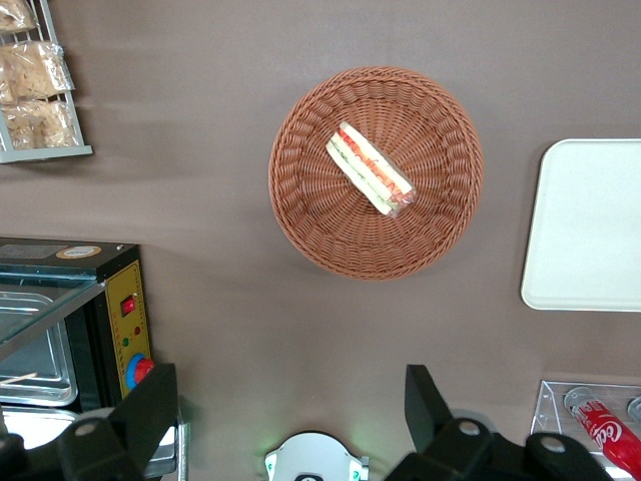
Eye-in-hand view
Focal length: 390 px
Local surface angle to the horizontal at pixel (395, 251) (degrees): 47
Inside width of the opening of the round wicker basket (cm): 27.5
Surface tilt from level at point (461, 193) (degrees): 62
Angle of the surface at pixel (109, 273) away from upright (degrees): 1
